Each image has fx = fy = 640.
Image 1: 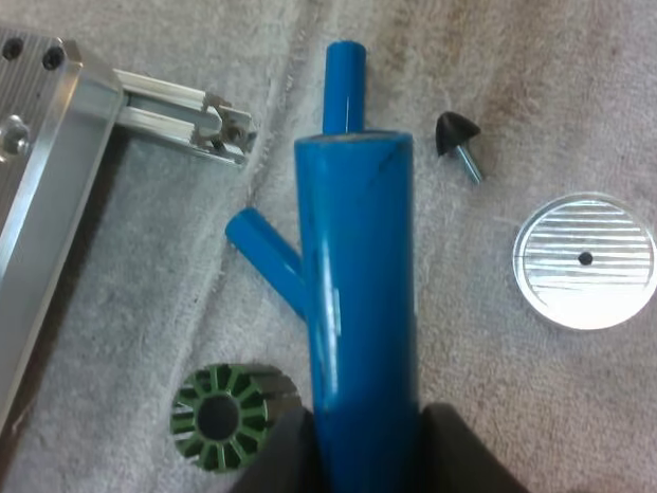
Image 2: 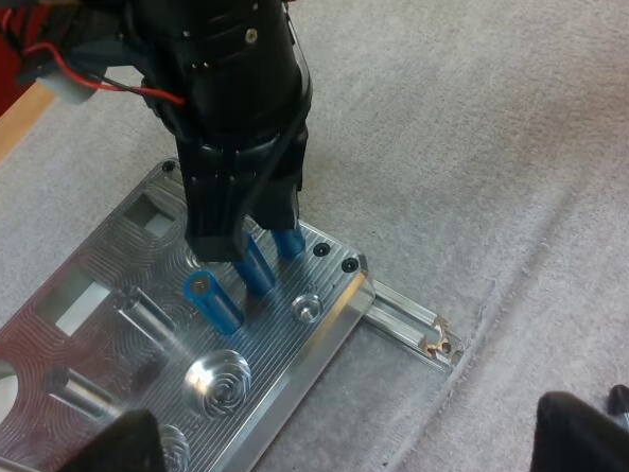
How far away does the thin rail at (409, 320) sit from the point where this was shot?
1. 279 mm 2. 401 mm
2
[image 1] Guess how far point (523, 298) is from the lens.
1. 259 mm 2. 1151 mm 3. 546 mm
1
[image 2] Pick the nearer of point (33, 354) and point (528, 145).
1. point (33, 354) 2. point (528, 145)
1
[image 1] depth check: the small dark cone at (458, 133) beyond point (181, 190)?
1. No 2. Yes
1
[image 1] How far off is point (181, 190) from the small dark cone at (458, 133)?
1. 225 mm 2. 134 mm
2
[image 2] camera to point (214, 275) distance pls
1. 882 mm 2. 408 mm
2
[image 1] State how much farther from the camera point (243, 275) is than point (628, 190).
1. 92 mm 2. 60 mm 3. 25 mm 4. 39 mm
4
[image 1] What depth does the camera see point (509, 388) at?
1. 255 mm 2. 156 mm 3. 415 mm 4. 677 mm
1
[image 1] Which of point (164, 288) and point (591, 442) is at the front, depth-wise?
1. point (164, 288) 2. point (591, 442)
2
